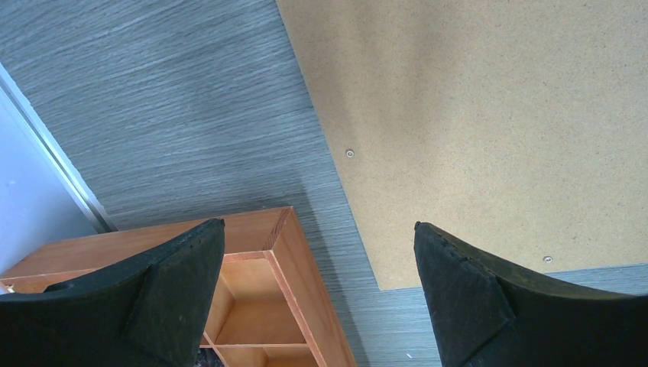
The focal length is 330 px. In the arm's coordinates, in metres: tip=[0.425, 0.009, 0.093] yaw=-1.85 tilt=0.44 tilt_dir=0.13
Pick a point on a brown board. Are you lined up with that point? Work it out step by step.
Brown board: at (480, 95)
Spot straight below the gripper: (340, 162)
Offset right in the picture ≈ 0.075 m
Offset up in the picture ≈ 0.046 m
Picture right, in the arm's axes = (cos(yaw), sin(yaw)) = (cos(-1.85), sin(-1.85)) = (-0.276, -0.961)
Picture up, in the arm's axes = (-sin(yaw), cos(yaw)) = (0.961, -0.276)
Move = offset right × picture right + offset up × picture up = 0.075 × (-0.276, -0.961) + 0.046 × (0.961, -0.276) = (0.024, -0.085) m
New position = tip + move = (0.425, 0.009) + (0.024, -0.085) = (0.449, -0.076) m
Distance to move = √(0.024² + (-0.085)²) = 0.088 m
Lined up (within 0.02 m)? 0.088 ≥ 0.02, so no
